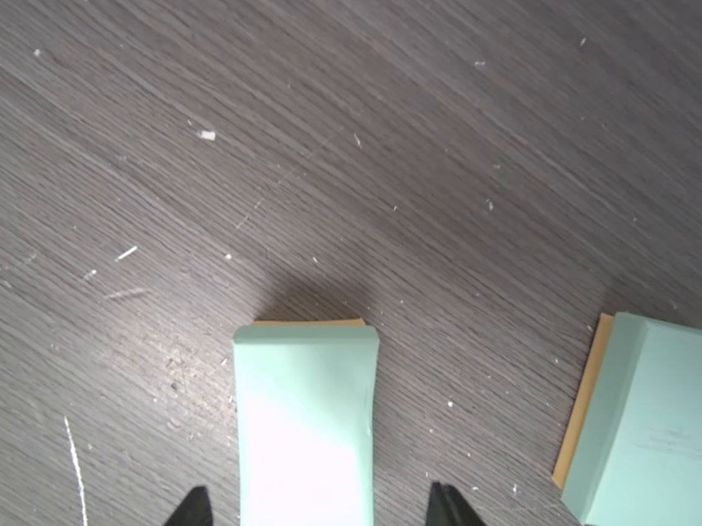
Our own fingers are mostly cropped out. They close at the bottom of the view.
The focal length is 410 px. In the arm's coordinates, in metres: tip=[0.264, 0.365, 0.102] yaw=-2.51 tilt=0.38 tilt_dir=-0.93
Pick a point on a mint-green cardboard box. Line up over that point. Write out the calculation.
Mint-green cardboard box: pixel (678, 376)
Spot straight below the gripper: (336, 408)
Error right in the picture ~ 0.130 m
Error up in the picture ~ 0.008 m
Picture right, in the arm's axes = (cos(yaw), sin(yaw)) = (cos(-2.51), sin(-2.51)) = (-0.807, -0.590)
Picture up, in the arm's axes = (-sin(yaw), cos(yaw)) = (0.590, -0.807)
Move = error right * picture right + error up * picture up = 0.130 * (-0.807, -0.590) + 0.008 * (0.590, -0.807) = (-0.100, -0.083) m
New position = tip + move = (0.264, 0.365) + (-0.100, -0.083) = (0.164, 0.282) m
Distance to move = sqrt((-0.100)**2 + (-0.083)**2) = 0.130 m
Lined up before moving (within 0.02 m)? 0.130 >= 0.02, so no
